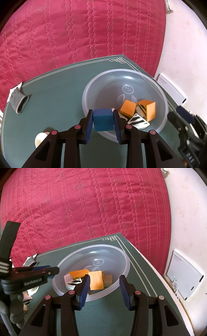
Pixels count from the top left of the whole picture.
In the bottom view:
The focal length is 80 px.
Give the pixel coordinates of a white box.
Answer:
[184, 275]

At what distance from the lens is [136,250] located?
0.966 feet

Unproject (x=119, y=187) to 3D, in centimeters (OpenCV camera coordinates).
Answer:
(9.4, -39.2, 37.7)

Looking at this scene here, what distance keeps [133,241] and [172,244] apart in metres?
0.435

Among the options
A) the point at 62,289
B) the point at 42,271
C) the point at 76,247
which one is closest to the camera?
the point at 42,271

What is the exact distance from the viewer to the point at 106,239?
437mm

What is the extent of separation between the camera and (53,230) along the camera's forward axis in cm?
45.6

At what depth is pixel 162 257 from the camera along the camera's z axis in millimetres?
625

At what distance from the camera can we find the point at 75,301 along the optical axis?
0.066 metres

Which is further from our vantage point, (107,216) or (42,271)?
(107,216)

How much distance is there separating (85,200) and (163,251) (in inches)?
28.93

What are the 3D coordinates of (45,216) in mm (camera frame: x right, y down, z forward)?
(-383, -240, 405)

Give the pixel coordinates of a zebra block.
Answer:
(28, 302)

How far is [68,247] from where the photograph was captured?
0.458 metres

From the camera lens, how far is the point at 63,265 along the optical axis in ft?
0.836

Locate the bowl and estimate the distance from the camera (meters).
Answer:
[121, 255], 0.238 meters

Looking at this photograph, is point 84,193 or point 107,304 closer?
point 107,304

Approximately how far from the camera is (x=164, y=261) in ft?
2.133

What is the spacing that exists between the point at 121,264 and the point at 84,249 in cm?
15.4

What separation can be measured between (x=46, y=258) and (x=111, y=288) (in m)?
0.446
